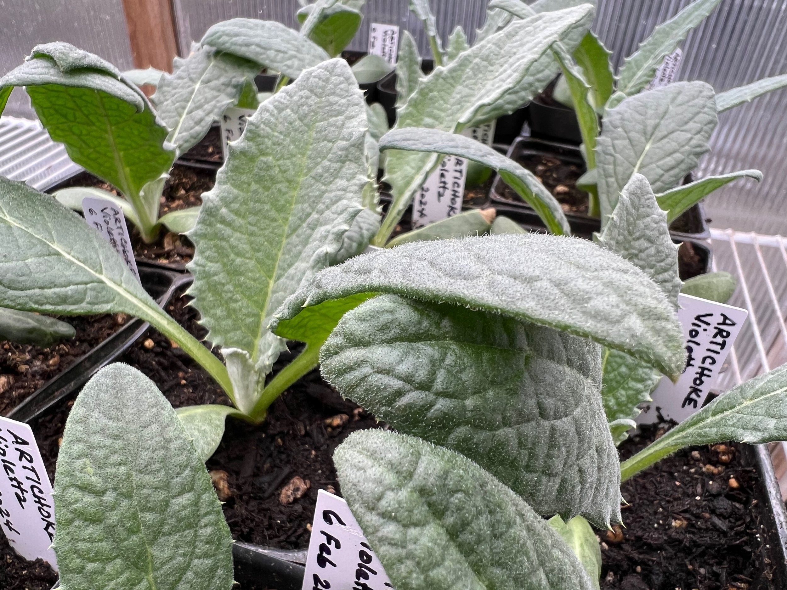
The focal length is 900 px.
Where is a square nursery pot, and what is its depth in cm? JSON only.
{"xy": [565, 189], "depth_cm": 38.7}
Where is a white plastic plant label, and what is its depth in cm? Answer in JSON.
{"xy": [700, 358], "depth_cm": 26.0}
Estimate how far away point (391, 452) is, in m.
0.15
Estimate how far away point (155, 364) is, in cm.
26.8
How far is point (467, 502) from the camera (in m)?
0.15
